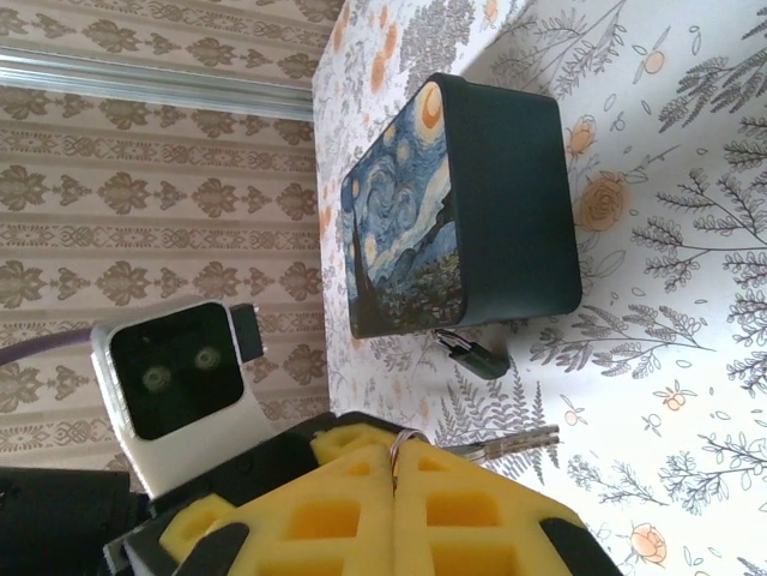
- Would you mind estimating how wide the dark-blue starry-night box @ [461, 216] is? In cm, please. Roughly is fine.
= 13
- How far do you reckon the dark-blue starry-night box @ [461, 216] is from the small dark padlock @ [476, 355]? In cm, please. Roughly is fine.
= 11
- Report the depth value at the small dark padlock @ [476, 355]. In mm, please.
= 295
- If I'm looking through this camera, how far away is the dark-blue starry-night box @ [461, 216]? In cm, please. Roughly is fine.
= 22
